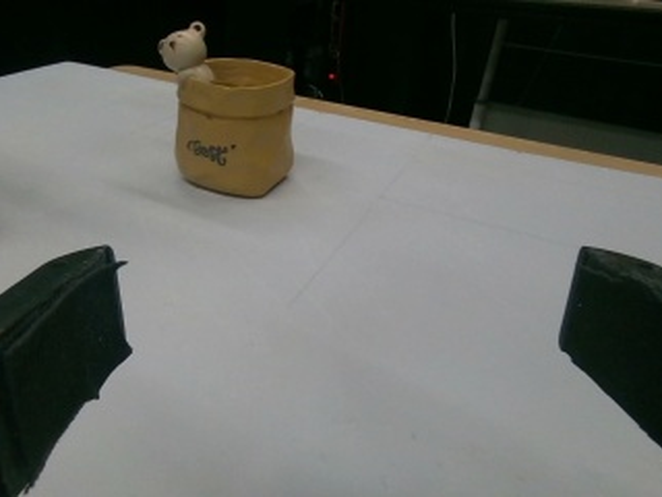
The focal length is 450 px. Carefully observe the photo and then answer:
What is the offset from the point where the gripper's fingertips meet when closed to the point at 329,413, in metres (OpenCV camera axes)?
(-0.002, 0.055, 0.062)

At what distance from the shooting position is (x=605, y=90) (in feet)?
4.781

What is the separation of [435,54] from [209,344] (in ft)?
5.407

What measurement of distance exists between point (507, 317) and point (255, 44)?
1654 millimetres

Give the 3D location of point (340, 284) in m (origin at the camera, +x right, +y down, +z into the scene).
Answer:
(0.005, 0.019, 0.241)

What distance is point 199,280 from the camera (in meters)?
0.234

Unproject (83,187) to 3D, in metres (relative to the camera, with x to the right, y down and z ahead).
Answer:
(-0.177, -0.044, 0.309)

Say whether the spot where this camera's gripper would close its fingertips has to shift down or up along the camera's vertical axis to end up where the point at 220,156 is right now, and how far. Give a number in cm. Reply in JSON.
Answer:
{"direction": "up", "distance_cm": 6.9}

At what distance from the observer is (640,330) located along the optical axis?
0.078 m

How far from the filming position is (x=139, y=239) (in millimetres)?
262

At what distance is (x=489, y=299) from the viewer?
238 millimetres

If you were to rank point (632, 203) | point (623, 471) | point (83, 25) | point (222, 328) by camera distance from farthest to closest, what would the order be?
point (83, 25), point (632, 203), point (222, 328), point (623, 471)

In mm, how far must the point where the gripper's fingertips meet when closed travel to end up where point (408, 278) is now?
141

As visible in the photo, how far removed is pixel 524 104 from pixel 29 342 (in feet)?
5.765

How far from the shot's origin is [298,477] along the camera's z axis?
5.99 inches

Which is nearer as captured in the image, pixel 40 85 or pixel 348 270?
pixel 348 270

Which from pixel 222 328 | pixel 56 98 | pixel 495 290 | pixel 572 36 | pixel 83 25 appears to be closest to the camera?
pixel 222 328

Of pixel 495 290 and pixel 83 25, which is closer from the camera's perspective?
pixel 495 290

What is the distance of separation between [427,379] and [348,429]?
4.3cm

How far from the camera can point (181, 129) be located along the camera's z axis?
0.299 m

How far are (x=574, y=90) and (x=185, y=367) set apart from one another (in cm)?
165.8

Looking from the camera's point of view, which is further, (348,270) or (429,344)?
(348,270)

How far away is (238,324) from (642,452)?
0.547 feet

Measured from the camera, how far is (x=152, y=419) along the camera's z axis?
0.542ft

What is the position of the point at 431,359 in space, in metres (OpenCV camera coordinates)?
(0.044, 0.049, 0.201)

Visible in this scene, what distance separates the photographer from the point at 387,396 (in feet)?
0.601

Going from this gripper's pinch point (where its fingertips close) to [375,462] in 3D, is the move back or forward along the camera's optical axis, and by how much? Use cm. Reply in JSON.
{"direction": "forward", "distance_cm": 4.6}
